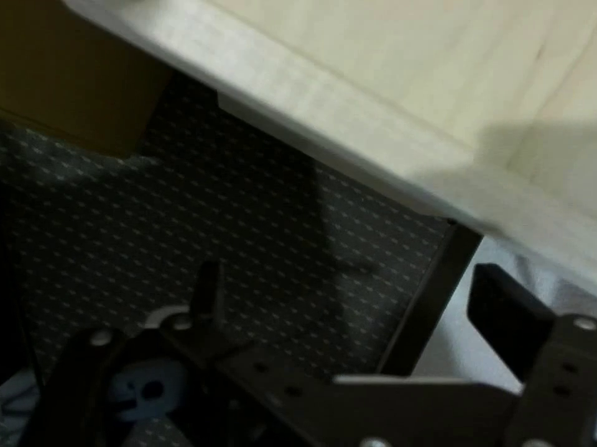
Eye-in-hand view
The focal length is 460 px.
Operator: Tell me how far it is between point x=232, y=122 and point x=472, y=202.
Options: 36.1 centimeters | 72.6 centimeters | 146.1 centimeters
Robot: 72.6 centimeters
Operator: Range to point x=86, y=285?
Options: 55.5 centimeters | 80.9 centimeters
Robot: 80.9 centimeters
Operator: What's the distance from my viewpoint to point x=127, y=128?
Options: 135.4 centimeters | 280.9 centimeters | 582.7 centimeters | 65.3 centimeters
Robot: 65.3 centimeters
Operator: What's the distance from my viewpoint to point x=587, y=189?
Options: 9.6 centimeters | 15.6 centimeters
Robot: 15.6 centimeters
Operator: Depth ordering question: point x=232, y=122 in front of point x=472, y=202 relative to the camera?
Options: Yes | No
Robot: No
